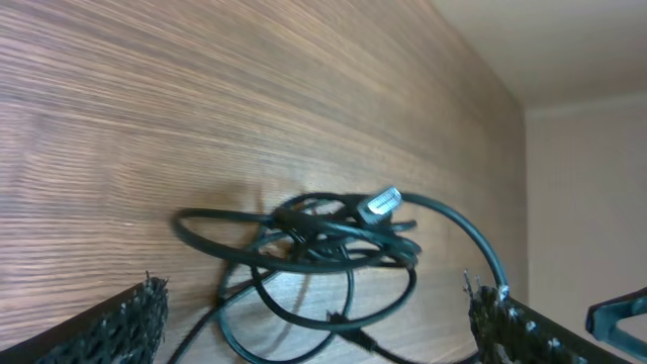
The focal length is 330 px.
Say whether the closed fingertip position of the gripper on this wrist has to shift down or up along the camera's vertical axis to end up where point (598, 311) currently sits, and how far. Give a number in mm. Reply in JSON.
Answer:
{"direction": "down", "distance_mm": 40}

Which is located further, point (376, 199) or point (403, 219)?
point (403, 219)

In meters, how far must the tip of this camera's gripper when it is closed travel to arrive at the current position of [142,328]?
0.05

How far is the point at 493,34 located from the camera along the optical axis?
1.802 feet

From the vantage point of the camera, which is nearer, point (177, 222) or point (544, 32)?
point (177, 222)

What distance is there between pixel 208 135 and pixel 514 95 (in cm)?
77.3

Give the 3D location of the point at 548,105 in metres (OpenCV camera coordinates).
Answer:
(0.558, -0.192, 0.807)

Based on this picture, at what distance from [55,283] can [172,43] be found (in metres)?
0.15

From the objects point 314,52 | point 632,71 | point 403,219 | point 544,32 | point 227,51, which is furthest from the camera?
point 632,71

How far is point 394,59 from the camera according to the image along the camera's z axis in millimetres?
400

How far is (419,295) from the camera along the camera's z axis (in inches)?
16.46

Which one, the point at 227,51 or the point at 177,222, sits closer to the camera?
the point at 177,222

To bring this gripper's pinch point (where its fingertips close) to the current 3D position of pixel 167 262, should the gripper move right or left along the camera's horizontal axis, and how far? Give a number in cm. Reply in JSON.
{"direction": "left", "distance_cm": 9.6}

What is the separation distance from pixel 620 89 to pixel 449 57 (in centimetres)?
48.9

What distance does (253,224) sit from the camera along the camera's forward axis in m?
0.25

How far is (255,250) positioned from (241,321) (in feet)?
0.17

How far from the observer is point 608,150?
29.06 inches

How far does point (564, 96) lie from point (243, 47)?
80.9 centimetres

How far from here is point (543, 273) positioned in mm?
783

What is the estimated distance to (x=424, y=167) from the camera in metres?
0.44

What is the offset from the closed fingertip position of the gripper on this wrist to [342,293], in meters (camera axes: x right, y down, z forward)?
(0.018, 0.072, 0.218)

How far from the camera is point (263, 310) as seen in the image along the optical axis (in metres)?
0.25

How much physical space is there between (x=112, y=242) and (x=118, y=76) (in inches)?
3.71

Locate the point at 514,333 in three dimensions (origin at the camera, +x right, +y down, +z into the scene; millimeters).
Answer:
(44, 35, 76)

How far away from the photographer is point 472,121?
0.58 m

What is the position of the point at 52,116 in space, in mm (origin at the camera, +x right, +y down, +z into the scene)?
(-138, -34, 164)

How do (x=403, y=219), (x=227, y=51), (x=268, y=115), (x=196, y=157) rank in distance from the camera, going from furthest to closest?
(x=403, y=219), (x=268, y=115), (x=227, y=51), (x=196, y=157)
